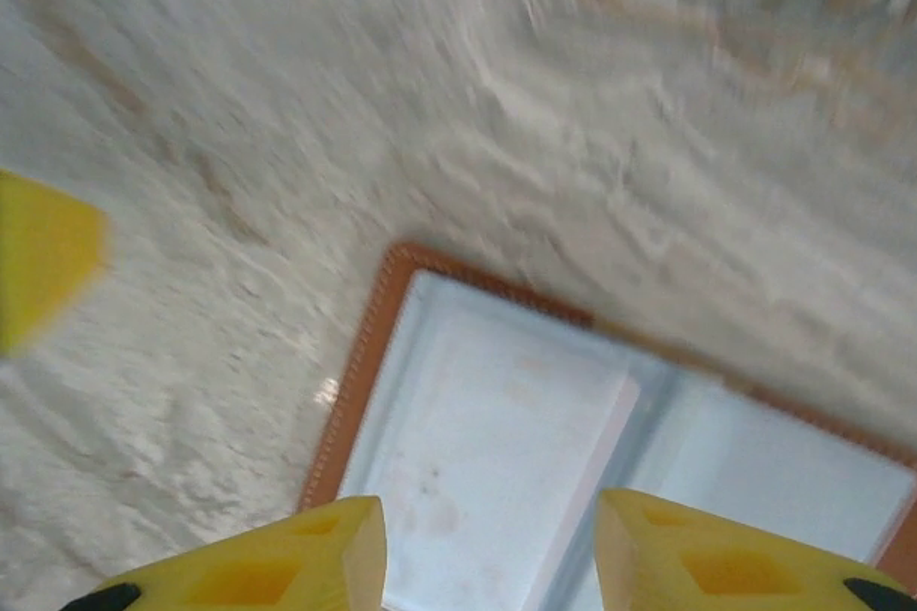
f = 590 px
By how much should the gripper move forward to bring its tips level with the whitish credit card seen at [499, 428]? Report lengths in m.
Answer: 0.056 m.
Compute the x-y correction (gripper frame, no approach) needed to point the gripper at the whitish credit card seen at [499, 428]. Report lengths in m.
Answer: Right 0.003 m / down 0.025 m.
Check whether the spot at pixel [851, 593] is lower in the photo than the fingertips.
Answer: Yes.
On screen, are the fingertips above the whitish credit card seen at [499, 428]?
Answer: No.
